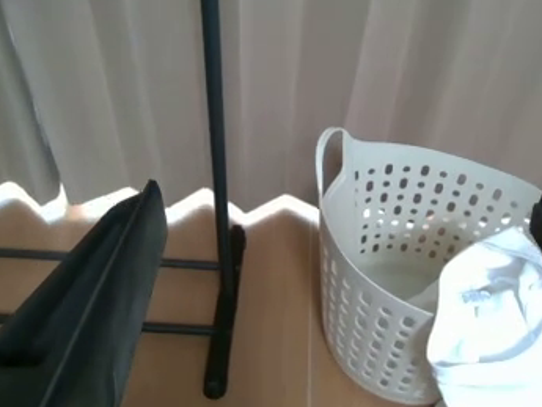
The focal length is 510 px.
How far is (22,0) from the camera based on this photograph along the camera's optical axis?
0.90m

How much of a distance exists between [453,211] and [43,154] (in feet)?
2.84

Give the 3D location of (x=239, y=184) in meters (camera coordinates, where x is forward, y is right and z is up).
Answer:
(1.189, -0.067, 0.041)

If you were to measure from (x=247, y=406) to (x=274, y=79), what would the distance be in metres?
0.63

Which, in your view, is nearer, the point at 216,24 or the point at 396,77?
the point at 216,24

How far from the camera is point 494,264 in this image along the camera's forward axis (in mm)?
696

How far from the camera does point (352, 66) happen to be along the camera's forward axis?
981 millimetres

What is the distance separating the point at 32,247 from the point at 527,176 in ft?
3.69

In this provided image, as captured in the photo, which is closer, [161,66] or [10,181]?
[161,66]

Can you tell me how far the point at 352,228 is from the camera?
3.334ft

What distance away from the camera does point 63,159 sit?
3.736 ft

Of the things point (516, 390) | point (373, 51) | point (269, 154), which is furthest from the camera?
point (269, 154)

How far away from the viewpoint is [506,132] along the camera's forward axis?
3.499ft

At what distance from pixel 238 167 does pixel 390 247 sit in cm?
37.6

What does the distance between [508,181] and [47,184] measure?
97.4 centimetres

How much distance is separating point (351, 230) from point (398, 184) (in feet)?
0.42

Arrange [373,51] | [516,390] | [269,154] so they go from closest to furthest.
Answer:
[516,390] → [373,51] → [269,154]

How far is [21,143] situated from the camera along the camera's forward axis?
3.632 ft

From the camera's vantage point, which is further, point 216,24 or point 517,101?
point 517,101

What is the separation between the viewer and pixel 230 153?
113.1 cm

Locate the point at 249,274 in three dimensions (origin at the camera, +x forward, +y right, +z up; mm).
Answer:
(1135, -44, -157)

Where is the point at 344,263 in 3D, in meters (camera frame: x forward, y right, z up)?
(0.745, 0.111, -0.088)

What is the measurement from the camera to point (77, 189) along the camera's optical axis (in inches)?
47.37
